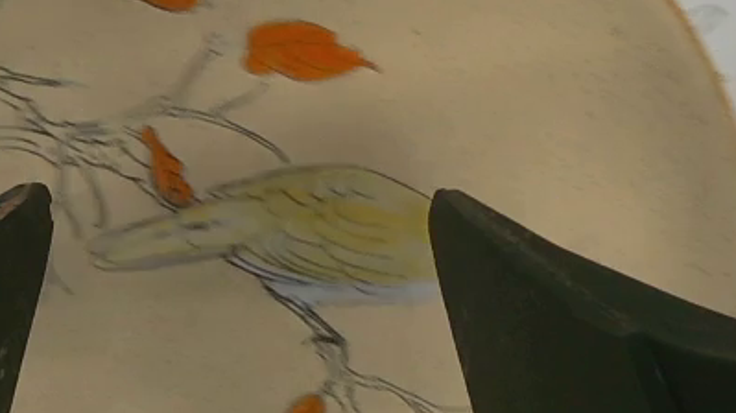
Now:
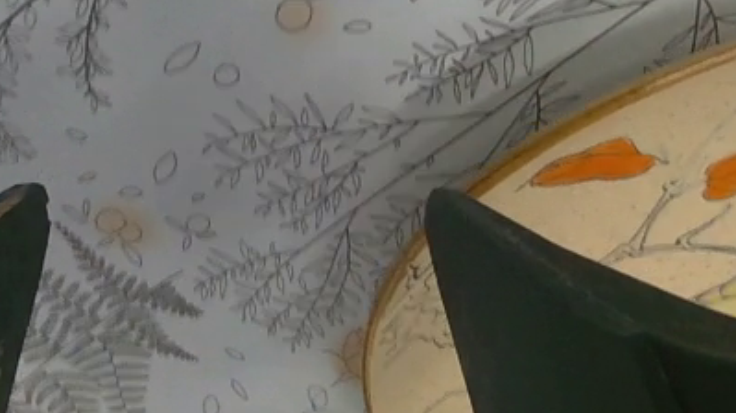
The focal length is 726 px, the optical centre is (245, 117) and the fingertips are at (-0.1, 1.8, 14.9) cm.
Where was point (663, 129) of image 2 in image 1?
out of view
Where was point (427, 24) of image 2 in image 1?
out of view
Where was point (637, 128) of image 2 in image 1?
out of view
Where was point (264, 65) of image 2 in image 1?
out of view
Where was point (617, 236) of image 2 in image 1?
[157, 84]
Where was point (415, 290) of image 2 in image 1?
out of view
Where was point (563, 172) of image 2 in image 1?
out of view
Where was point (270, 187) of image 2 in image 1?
out of view
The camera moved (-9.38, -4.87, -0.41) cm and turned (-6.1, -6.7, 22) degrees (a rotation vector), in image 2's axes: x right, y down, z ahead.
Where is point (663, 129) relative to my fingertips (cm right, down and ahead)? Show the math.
Match in image 1: out of view, so can't triangulate
Estimated depth ≈ 15.0 cm
Right of the camera = (x - centre x) · depth / focal length = (663 - 245) · 15.0 / 726 = 8.6 cm
Down from the camera = (y - centre y) · depth / focal length = (129 - 117) · 15.0 / 726 = 0.2 cm
From the fingertips = (right, down, depth) - fingertips = (8.6, 0.2, 15.0) - (-0.1, 1.8, 14.9) = (8.7, -1.6, 0.1) cm
If I closed now, would that point be between the fingertips? no
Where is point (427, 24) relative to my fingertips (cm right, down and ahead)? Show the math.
Match in image 1: out of view, so can't triangulate
Estimated depth ≈ 16.1 cm
Right of the camera = (x - centre x) · depth / focal length = (427 - 245) · 16.1 / 726 = 4.0 cm
Down from the camera = (y - centre y) · depth / focal length = (24 - 117) · 16.1 / 726 = -2.1 cm
From the fingertips = (right, down, depth) - fingertips = (4.0, -2.1, 16.1) - (-0.1, 1.8, 14.9) = (4.1, -3.9, 1.2) cm
If I closed now, would that point be between the fingertips? no
